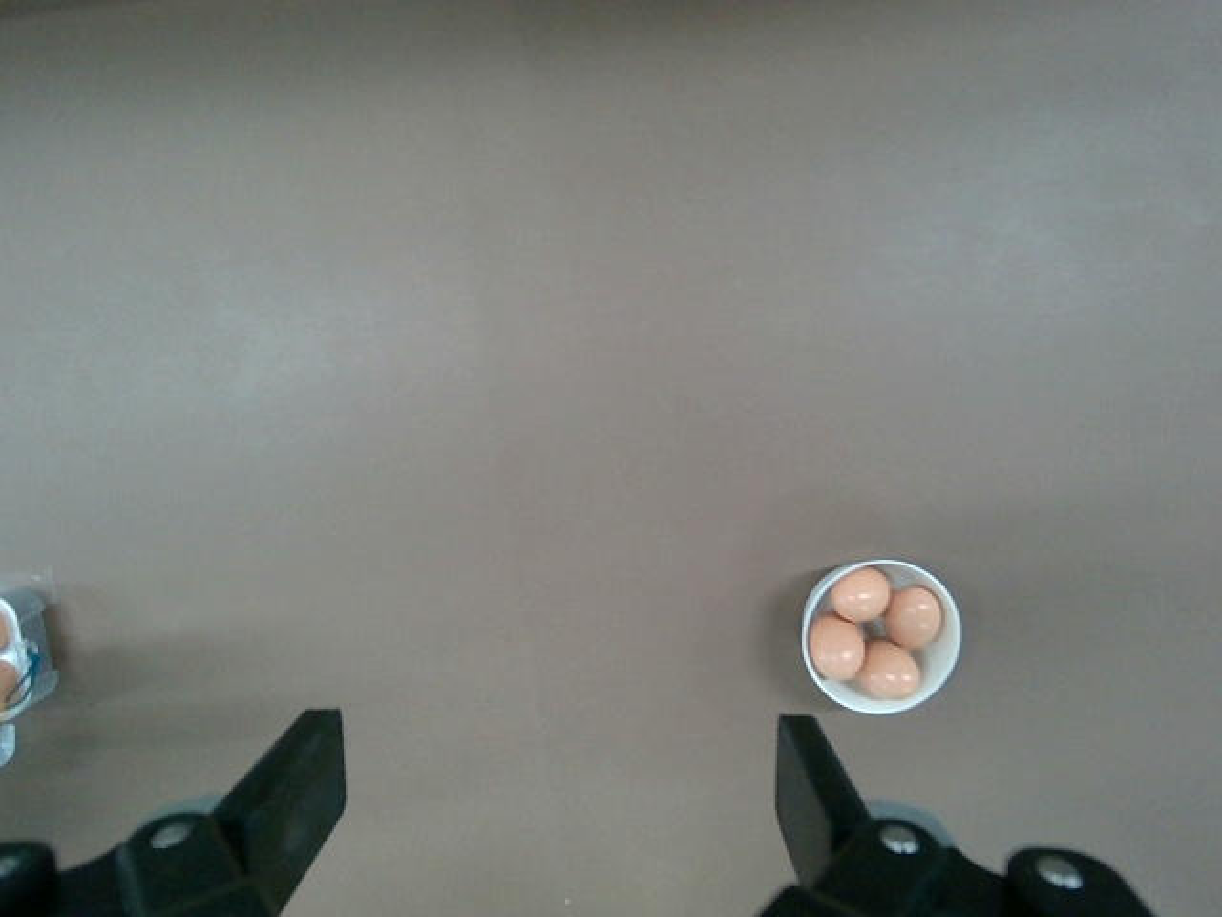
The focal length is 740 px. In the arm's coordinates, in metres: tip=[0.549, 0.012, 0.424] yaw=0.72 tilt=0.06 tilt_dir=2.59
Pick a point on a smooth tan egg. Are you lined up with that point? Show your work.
Smooth tan egg: pixel (888, 677)
Spot straight below the gripper: (606, 503)
Gap right in the image ≈ 0.207 m
Gap up in the image ≈ -0.126 m
Image right, in the arm's axes = (cos(yaw), sin(yaw)) = (cos(0.72), sin(0.72)) = (0.752, 0.659)
Image up, in the arm's axes = (-sin(yaw), cos(yaw)) = (-0.659, 0.752)
Move = gap right * image right + gap up * image up = 0.207 * (0.752, 0.659) + (-0.126) * (-0.659, 0.752) = (0.239, 0.042) m
New position = tip + move = (0.549, 0.012) + (0.239, 0.042) = (0.788, 0.054) m
Length of the move = sqrt(0.239^2 + 0.042^2) = 0.243 m
Lined up (within 0.02 m)? 0.243 >= 0.02, so no
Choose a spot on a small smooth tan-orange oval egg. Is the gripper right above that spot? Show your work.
Small smooth tan-orange oval egg: pixel (837, 644)
Spot straight below the gripper: (606, 503)
Gap right in the image ≈ 0.170 m
Gap up in the image ≈ -0.102 m
Image right, in the arm's axes = (cos(yaw), sin(yaw)) = (cos(0.72), sin(0.72)) = (0.752, 0.659)
Image up, in the arm's axes = (-sin(yaw), cos(yaw)) = (-0.659, 0.752)
Move = gap right * image right + gap up * image up = 0.170 * (0.752, 0.659) + (-0.102) * (-0.659, 0.752) = (0.195, 0.035) m
New position = tip + move = (0.549, 0.012) + (0.195, 0.035) = (0.744, 0.047) m
Length of the move = sqrt(0.195^2 + 0.035^2) = 0.198 m
Lined up (within 0.02 m)? 0.198 >= 0.02, so no
